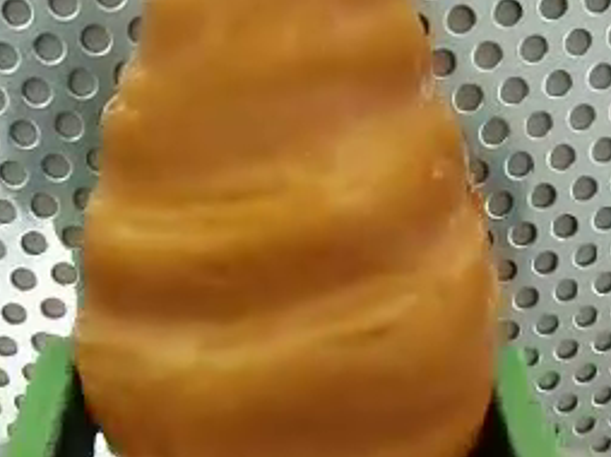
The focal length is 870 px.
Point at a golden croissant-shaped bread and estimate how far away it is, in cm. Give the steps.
Position in the image: (285, 337)
Edges: (86, 233), (489, 258)
Span in the image = sqrt((489 - 86)^2 + (258 - 233)^2) = 404 px
Physical span: about 5.7 cm
Distance = focal length * physical span / span in the image = 870 * 5.7 / 404 = 12.3 cm
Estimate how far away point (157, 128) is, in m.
0.11
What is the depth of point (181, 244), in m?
0.11
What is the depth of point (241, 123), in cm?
11.1
